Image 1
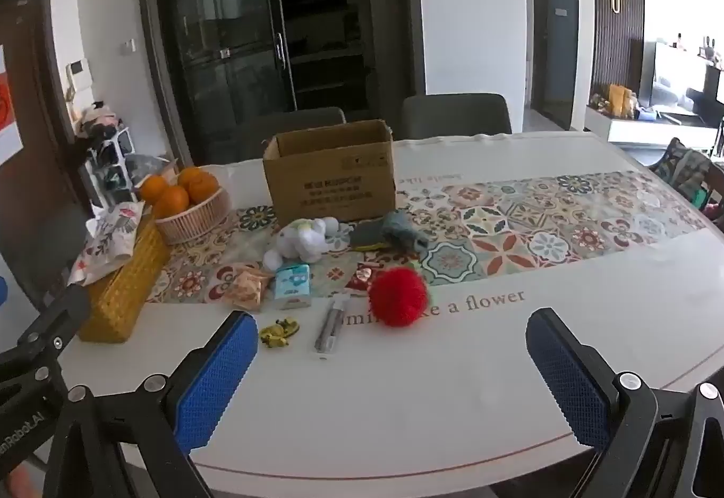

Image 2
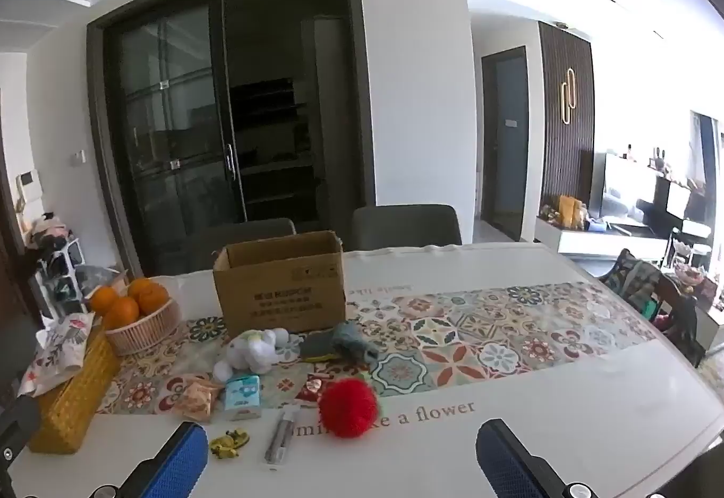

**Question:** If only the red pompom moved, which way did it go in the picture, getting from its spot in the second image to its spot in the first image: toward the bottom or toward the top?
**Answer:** Toward the top

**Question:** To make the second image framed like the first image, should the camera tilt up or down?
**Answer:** Down

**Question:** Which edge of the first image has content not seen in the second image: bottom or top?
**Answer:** Bottom

